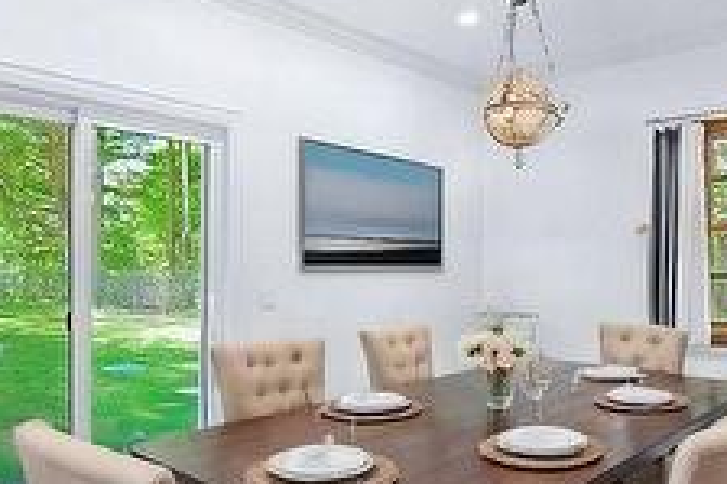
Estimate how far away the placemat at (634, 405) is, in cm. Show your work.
Opposite edges: (594, 401), (686, 403)
True size: about 33.8 cm
Size in the image = sqrt((686 - 594)^2 + (403 - 401)^2) = 92 px
Focal length: about 710 px
Distance from the camera = focal length * true size / size in the image = 710 * 33.8 / 92 = 260.8 cm
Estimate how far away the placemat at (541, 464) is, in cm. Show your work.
Opposite edges: (478, 453), (602, 458)
True size: about 34.3 cm
Size in the image = sqrt((602 - 478)^2 + (458 - 453)^2) = 124 px
Distance from the camera = focal length * true size / size in the image = 710 * 34.3 / 124 = 196.4 cm
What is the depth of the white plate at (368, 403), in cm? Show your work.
Opposite edges: (331, 406), (414, 403)
True size: about 30.3 cm
Size in the image = sqrt((414 - 331)^2 + (406 - 403)^2) = 83 px
Distance from the camera = focal length * true size / size in the image = 710 * 30.3 / 83 = 259.2 cm
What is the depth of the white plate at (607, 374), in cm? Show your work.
Opposite edges: (578, 374), (644, 374)
True size: about 29.6 cm
Size in the image = 644 - 578 = 66 px
Distance from the camera = focal length * true size / size in the image = 710 * 29.6 / 66 = 318.4 cm
